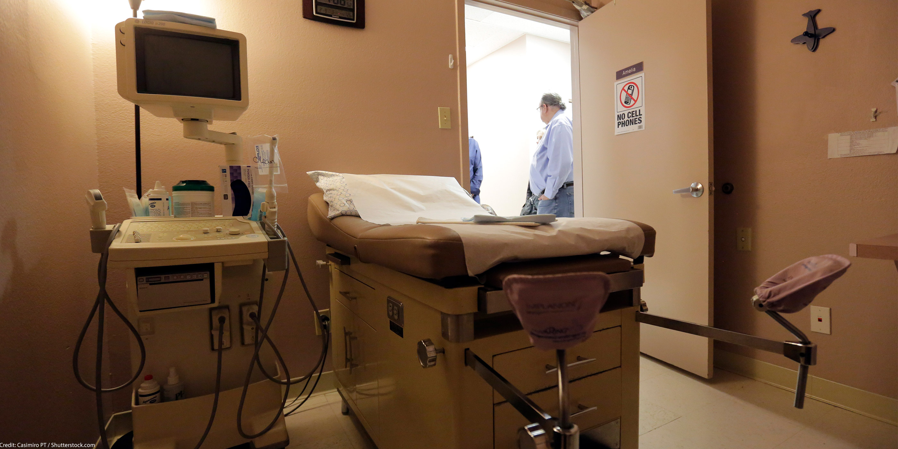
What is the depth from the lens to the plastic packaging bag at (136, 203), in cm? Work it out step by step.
Opposite edges: (123, 188), (148, 215)
Actual size across the view ≈ 10.8 cm
Apparent size = sqrt((148 - 123)^2 + (215 - 188)^2) = 37 px
Focal length ≈ 410 px
Distance = focal length * actual size / apparent size = 410 * 10.8 / 37 = 119.7 cm
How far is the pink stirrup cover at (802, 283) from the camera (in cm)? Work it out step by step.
Opposite edges: (759, 310), (844, 258)
Actual size across the view ≈ 17.0 cm
Apparent size = sqrt((844 - 759)^2 + (310 - 258)^2) = 100 px
Distance = focal length * actual size / apparent size = 410 * 17.0 / 100 = 69.7 cm
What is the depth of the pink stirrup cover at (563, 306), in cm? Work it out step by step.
Opposite edges: (503, 289), (609, 289)
Actual size across the view ≈ 13.5 cm
Apparent size = 609 - 503 = 106 px
Distance = focal length * actual size / apparent size = 410 * 13.5 / 106 = 52.2 cm
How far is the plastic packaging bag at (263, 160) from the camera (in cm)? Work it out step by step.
Opposite edges: (269, 135), (276, 191)
Actual size across the view ≈ 20.5 cm
Apparent size = sqrt((276 - 269)^2 + (191 - 135)^2) = 56 px
Distance = focal length * actual size / apparent size = 410 * 20.5 / 56 = 150.1 cm
